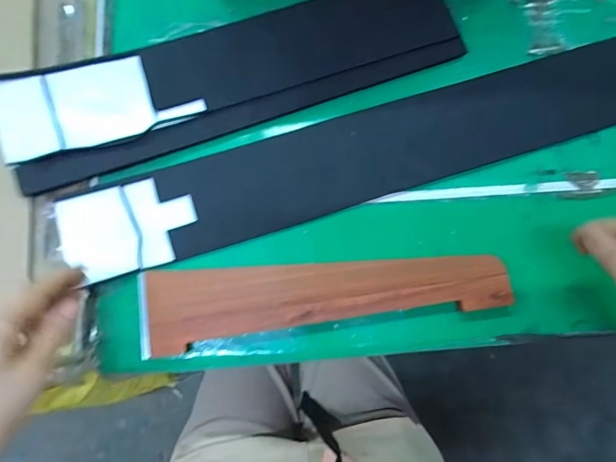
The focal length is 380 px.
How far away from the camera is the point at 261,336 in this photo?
0.37m

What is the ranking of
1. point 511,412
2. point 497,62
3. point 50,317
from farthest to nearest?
point 511,412 → point 497,62 → point 50,317

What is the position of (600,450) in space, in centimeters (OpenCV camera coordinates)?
(74.3, 55.8, 97.4)

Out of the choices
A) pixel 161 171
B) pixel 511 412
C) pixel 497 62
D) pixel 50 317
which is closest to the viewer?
pixel 50 317

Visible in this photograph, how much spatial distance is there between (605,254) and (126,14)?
53.7 centimetres

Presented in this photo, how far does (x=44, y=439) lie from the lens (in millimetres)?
909

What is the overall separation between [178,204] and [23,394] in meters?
0.20

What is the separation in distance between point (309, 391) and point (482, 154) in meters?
0.38

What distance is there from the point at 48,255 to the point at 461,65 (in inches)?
18.86

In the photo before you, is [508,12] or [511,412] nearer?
[508,12]

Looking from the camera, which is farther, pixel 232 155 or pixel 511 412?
pixel 511 412

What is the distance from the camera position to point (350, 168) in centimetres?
41.3

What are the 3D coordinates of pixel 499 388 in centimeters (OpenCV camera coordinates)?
(50.9, 41.8, 101.8)

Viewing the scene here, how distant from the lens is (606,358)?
96.1 centimetres

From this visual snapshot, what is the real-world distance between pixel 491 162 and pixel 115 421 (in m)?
1.01

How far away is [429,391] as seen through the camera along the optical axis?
1011 millimetres

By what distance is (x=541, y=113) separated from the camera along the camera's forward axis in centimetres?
41.7

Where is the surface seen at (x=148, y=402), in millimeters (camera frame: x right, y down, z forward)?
(-403, 435, 958)

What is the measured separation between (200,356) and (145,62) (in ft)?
1.03

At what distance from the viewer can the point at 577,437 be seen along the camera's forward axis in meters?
0.98

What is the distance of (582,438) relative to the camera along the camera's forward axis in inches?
38.47

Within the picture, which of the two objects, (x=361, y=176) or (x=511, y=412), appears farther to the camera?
(x=511, y=412)

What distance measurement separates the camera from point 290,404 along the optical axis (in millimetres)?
537
